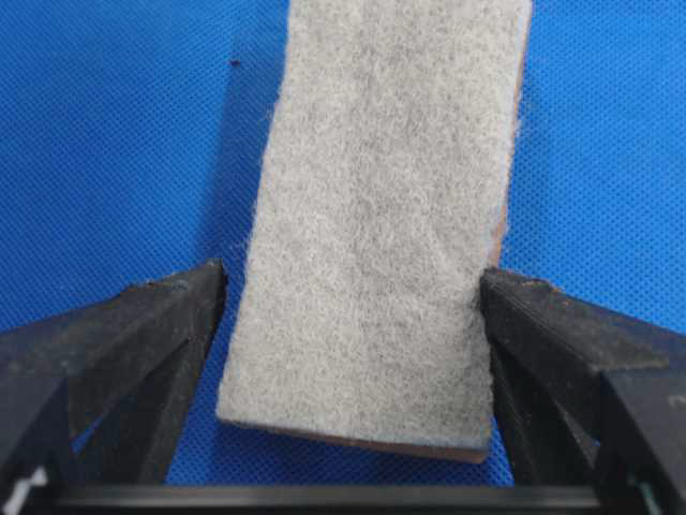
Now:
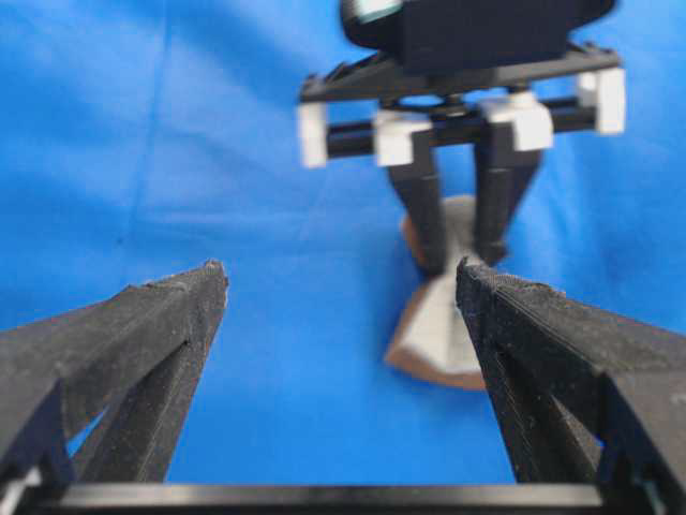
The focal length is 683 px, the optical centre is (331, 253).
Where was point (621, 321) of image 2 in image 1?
on the gripper
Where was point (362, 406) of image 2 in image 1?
out of view
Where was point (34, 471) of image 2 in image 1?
on the gripper
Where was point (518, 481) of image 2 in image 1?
on the gripper
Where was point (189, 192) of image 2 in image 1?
out of view
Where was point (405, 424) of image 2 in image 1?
out of view
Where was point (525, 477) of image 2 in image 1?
on the gripper
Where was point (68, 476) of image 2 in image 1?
on the gripper
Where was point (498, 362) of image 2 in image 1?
on the gripper
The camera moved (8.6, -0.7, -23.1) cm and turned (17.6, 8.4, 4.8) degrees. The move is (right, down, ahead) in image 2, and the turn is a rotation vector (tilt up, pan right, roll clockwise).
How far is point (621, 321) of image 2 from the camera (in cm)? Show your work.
Match in image 1: it moves with the camera, so can't triangulate
Estimated depth ≈ 11.3 cm
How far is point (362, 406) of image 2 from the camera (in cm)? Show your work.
Match in image 1: out of view, so can't triangulate
Estimated depth ≈ 35.1 cm
